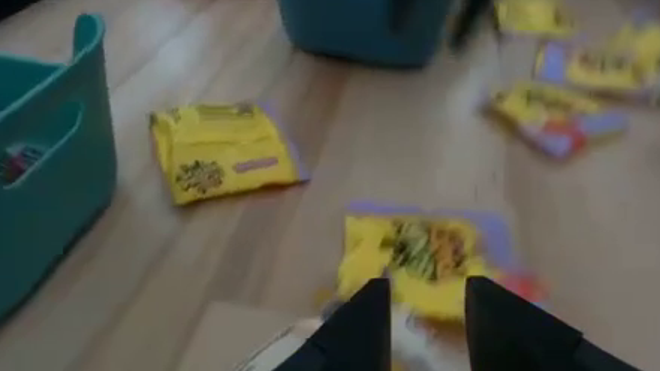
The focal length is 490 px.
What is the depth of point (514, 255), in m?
0.233
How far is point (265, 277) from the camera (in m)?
0.214
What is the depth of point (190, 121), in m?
0.269
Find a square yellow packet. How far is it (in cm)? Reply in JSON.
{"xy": [226, 153], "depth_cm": 26.1}
